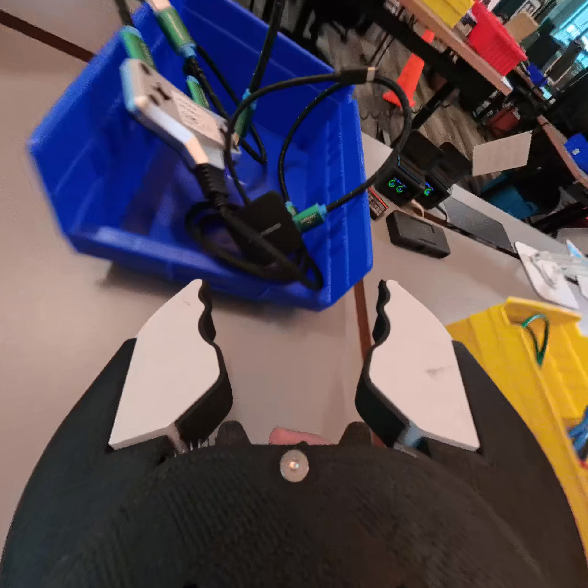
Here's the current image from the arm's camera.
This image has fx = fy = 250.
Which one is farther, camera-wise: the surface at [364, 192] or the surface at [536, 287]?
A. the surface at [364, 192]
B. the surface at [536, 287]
B

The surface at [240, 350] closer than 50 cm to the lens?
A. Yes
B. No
A

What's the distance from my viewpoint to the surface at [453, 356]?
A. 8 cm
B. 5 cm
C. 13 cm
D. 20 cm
A

